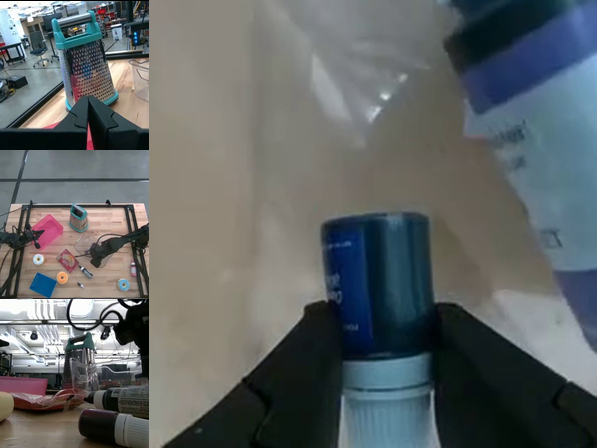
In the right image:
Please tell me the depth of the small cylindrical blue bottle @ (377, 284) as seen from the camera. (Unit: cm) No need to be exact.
10

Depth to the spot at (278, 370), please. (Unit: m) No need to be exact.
0.08

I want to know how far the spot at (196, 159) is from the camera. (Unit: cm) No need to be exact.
17

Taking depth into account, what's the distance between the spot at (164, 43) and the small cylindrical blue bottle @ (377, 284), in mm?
107

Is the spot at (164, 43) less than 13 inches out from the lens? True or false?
true

